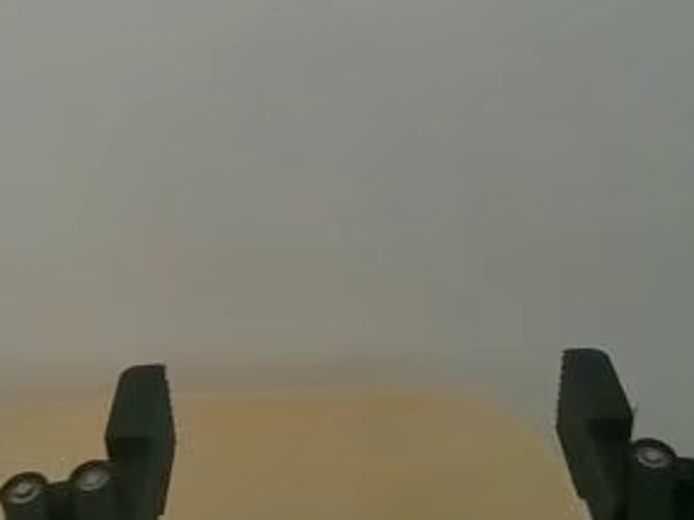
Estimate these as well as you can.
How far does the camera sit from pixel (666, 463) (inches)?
Depth: 6 in.
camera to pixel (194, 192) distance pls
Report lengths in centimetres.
I'd say 35 cm.
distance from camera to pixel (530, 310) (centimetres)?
39 cm or so.
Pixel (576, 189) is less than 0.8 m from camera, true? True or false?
True
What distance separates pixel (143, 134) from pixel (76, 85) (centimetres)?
3 cm
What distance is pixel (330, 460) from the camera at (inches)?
14 in or so.
